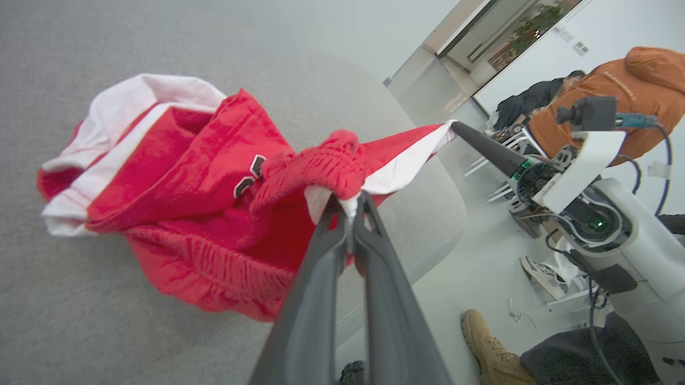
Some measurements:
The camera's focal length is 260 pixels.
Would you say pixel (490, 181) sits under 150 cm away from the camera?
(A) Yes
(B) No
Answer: (B) No
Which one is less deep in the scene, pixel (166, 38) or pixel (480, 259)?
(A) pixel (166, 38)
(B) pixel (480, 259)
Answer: (A) pixel (166, 38)
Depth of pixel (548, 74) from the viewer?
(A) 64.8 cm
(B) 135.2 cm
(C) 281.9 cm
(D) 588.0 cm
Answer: (C) 281.9 cm
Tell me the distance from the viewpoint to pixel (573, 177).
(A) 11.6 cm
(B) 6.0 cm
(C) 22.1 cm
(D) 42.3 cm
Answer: (C) 22.1 cm
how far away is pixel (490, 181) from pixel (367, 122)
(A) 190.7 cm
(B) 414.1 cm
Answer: (A) 190.7 cm
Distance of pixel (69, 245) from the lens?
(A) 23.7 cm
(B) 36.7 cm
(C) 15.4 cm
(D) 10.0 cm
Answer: (C) 15.4 cm
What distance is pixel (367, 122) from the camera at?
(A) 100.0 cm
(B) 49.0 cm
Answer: (B) 49.0 cm
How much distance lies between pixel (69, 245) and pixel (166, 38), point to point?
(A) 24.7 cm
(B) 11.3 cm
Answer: (A) 24.7 cm
